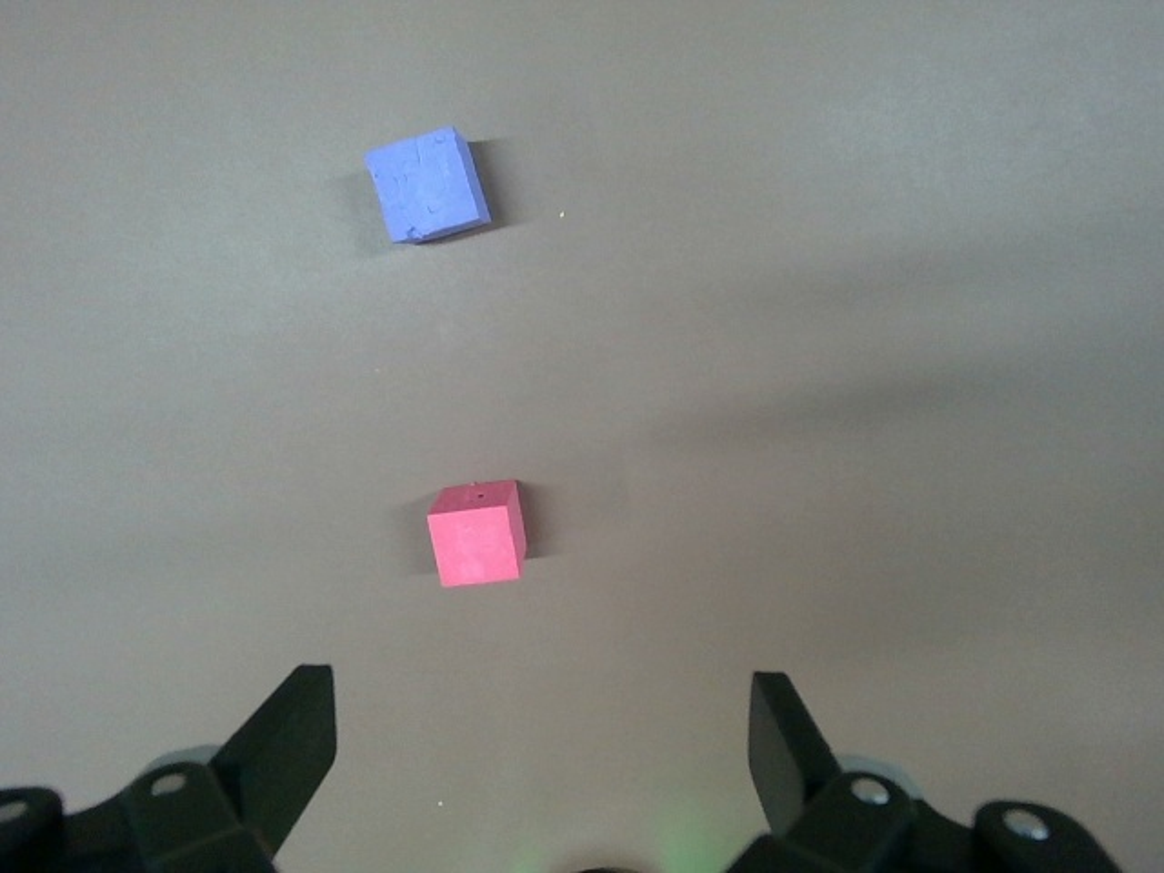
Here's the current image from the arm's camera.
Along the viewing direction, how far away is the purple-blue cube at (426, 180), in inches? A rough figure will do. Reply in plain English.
18 inches from the camera.
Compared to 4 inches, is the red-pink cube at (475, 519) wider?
no
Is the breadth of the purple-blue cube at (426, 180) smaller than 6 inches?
yes
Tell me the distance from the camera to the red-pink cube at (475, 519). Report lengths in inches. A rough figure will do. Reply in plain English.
The depth is 20 inches.
